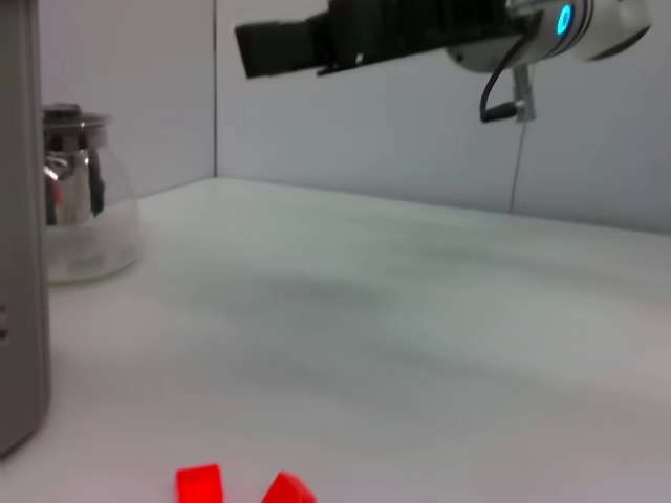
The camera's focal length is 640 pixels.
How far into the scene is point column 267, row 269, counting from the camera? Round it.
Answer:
52 centimetres.
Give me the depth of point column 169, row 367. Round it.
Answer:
36 centimetres.
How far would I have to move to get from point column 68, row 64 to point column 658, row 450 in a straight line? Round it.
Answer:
56 centimetres.
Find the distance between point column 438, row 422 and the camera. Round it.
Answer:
32 centimetres.
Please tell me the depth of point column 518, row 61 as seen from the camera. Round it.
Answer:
39 centimetres.
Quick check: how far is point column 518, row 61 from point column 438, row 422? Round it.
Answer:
22 centimetres.
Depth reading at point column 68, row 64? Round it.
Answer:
60 centimetres.
